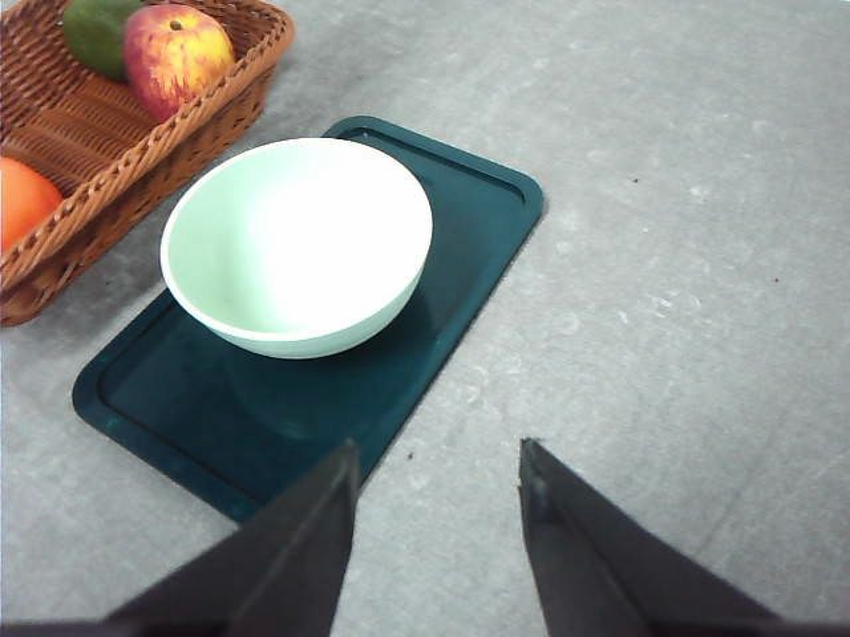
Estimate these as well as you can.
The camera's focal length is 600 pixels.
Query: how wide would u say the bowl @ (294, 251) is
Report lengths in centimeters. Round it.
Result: Roughly 13 cm.
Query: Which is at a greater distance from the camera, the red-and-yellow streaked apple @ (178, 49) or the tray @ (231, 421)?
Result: The farther one is the red-and-yellow streaked apple.
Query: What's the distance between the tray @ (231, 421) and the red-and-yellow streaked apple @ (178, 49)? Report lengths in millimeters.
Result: Just about 229 mm.
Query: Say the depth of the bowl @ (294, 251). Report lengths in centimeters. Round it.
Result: Looks like 35 cm.
